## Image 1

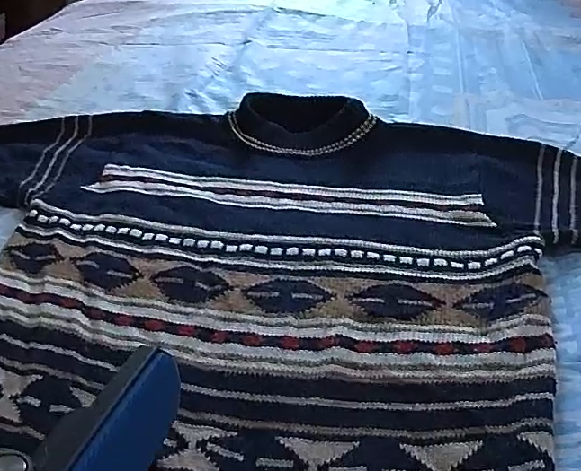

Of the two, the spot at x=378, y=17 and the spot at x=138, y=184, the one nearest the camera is the spot at x=138, y=184.
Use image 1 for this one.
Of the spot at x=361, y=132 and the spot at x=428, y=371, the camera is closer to the spot at x=428, y=371.
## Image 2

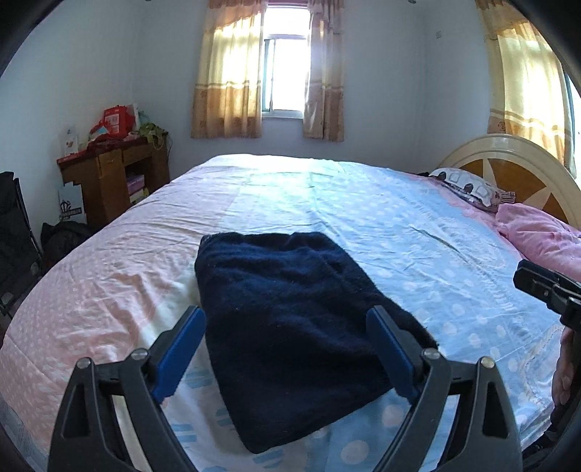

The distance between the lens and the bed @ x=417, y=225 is 588mm.
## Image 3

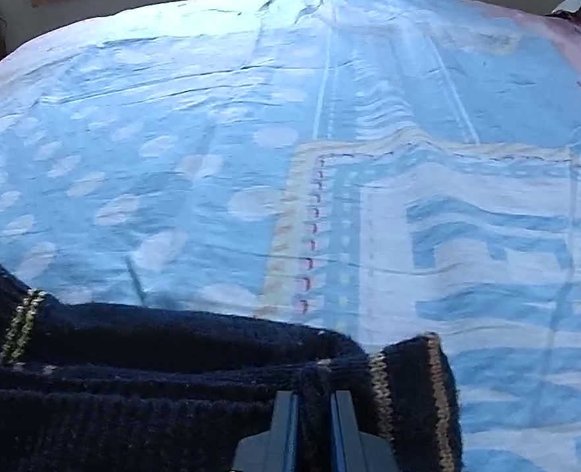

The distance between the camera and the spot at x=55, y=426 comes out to 106mm.
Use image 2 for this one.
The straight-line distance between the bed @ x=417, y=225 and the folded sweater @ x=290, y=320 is 578mm.
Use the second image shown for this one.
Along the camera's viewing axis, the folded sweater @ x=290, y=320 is 198mm out.
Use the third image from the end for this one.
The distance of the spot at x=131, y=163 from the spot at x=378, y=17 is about 710mm.
